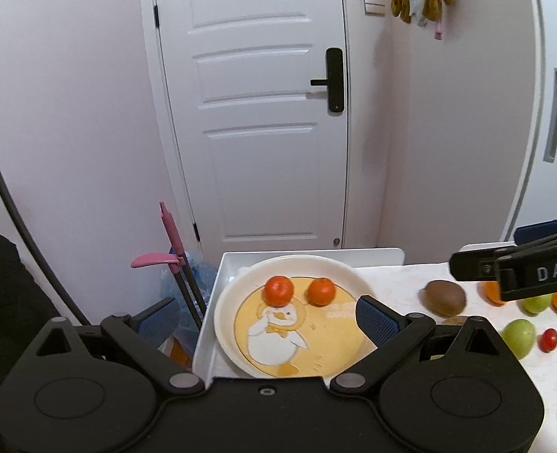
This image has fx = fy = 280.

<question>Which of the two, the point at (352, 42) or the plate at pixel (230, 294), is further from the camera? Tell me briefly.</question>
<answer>The point at (352, 42), by depth.</answer>
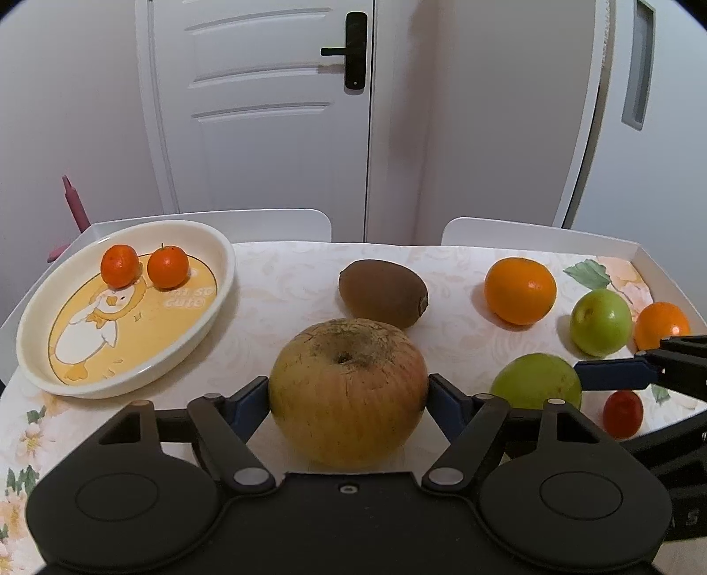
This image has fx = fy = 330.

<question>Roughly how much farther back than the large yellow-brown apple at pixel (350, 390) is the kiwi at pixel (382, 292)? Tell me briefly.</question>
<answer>My estimate is 0.10 m.</answer>
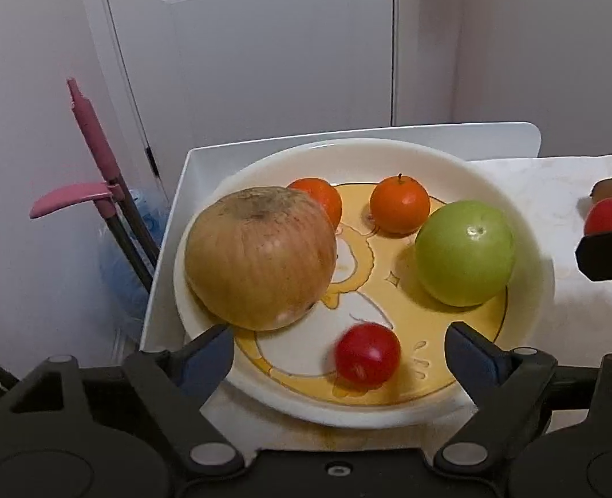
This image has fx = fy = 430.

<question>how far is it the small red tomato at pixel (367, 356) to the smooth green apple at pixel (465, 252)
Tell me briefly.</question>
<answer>They're about 0.07 m apart.</answer>
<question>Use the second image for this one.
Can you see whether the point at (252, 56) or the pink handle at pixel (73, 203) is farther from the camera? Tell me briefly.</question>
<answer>I'd go with the point at (252, 56).</answer>
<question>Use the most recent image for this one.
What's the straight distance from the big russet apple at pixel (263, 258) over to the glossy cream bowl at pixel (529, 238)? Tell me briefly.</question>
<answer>I'd say 0.15 m.</answer>
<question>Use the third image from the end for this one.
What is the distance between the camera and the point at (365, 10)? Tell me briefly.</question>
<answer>I'd estimate 0.85 m.</answer>
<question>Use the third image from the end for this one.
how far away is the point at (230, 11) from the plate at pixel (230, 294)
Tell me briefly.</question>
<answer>About 1.10 m.</answer>
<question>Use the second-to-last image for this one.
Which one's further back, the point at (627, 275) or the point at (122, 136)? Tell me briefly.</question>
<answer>The point at (122, 136) sits farther back.</answer>
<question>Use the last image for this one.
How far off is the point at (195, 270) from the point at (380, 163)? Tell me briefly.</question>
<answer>Just about 0.16 m.</answer>
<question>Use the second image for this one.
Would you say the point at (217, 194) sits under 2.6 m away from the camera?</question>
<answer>yes</answer>
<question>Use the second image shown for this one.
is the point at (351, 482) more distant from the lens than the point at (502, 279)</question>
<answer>no</answer>
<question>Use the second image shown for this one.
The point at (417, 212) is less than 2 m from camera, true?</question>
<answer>yes</answer>
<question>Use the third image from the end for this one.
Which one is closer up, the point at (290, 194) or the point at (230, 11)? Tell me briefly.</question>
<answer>That's the point at (230, 11).</answer>
